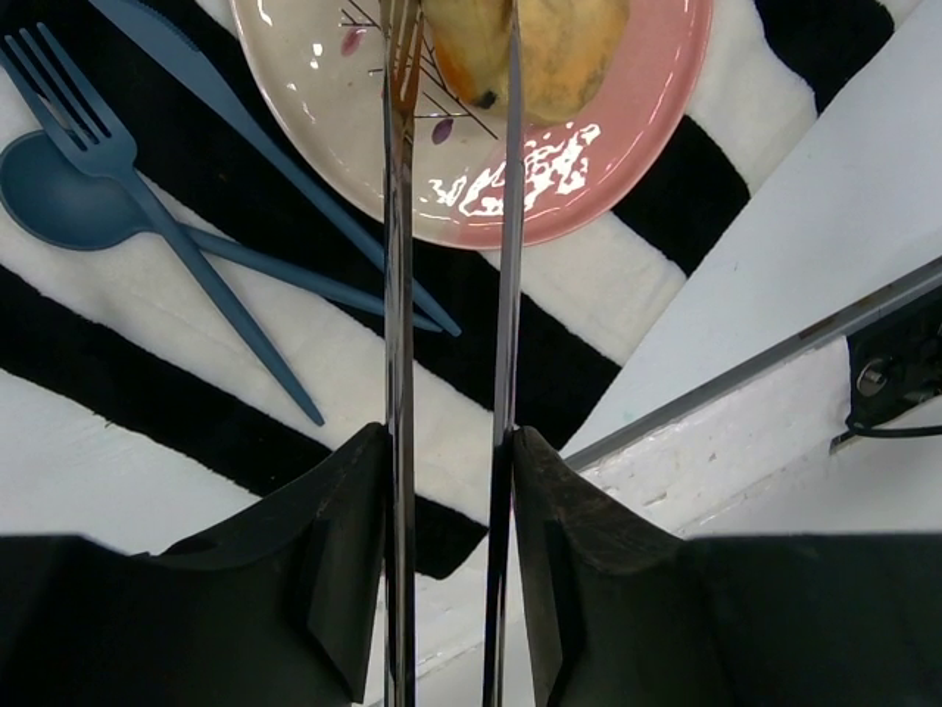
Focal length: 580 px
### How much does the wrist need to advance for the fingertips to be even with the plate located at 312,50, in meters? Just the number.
0.147

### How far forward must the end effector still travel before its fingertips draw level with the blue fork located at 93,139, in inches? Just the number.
4.2

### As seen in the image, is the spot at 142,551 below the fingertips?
yes

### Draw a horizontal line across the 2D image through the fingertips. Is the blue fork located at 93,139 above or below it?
above

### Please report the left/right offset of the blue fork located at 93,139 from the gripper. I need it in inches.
5.1 left

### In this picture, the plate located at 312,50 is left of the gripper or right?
left

